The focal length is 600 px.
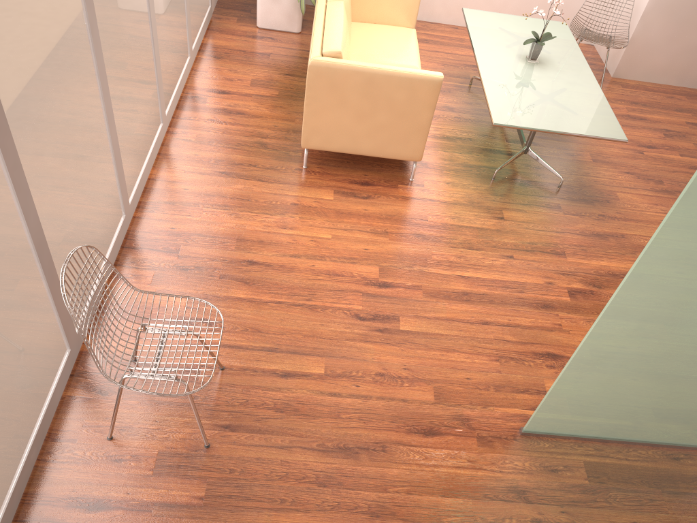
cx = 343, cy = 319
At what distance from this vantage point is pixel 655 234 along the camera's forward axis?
2072 millimetres

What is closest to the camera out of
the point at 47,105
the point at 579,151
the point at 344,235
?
the point at 47,105

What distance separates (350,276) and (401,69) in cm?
136

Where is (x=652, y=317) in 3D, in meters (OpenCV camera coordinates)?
(1.22, -0.01, 2.38)

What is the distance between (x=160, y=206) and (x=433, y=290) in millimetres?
1818

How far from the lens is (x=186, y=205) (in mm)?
3892

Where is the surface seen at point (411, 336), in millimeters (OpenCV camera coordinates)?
(381, 95, 3399)

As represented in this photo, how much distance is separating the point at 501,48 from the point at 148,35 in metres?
2.69

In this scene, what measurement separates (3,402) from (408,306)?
214 centimetres

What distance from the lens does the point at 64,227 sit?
270 cm

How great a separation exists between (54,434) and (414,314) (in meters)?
1.98

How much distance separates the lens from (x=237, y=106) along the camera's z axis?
4.75 meters

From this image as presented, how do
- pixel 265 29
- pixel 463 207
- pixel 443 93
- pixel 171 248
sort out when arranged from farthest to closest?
1. pixel 265 29
2. pixel 443 93
3. pixel 463 207
4. pixel 171 248

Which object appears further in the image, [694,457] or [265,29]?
[265,29]

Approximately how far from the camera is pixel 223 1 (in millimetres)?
5991

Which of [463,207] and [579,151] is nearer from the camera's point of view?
[463,207]

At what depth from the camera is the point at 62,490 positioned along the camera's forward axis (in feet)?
8.46

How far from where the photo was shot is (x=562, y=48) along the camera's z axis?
489 cm

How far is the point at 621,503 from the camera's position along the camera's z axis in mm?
2875

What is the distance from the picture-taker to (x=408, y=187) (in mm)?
4329

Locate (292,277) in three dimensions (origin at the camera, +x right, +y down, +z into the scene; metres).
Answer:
(-0.31, -0.25, 3.59)

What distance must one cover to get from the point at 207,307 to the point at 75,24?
58.3 inches

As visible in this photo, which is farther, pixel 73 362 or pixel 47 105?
pixel 73 362
